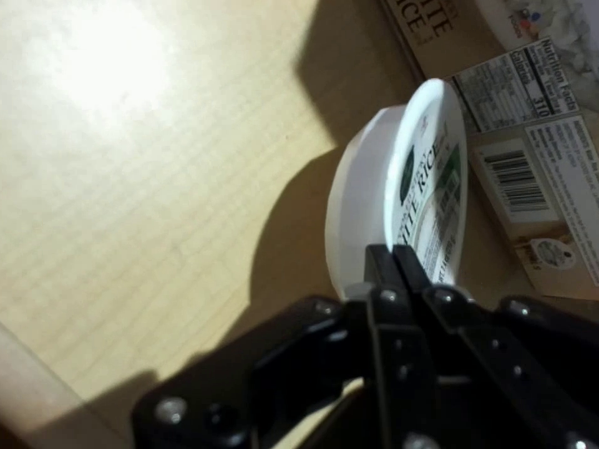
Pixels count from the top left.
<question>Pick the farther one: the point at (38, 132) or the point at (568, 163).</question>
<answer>the point at (568, 163)</answer>
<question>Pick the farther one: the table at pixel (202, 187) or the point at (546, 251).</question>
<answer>the point at (546, 251)</answer>
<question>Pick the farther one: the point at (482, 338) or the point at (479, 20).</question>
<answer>the point at (479, 20)</answer>
